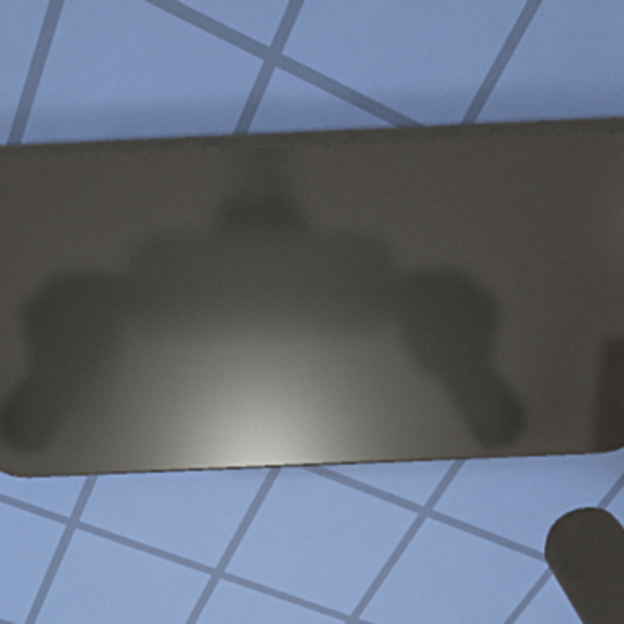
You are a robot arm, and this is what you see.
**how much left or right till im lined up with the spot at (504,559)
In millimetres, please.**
61 millimetres to the right

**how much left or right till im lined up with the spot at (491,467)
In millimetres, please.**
54 millimetres to the right

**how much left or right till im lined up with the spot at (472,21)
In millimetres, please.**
38 millimetres to the right

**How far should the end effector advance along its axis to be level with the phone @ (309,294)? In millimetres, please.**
21 millimetres

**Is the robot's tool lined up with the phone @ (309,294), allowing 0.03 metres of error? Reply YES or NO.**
NO

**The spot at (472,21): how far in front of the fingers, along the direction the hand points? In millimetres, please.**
29 millimetres

